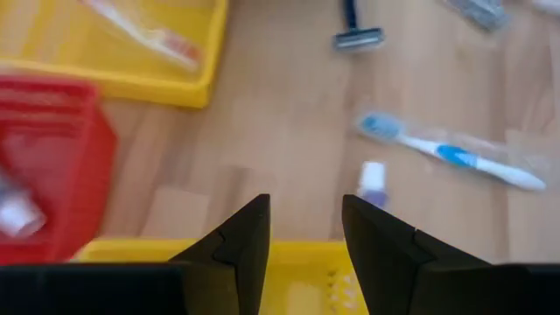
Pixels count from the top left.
If the white cap located at (372, 178) were dragged vertically to the bottom of the photo, would the bottom-left quarter contain it? no
If the photo were rotated a quarter turn clockwise, would the red basket located at (57, 136) end up nearer the bottom or top? top
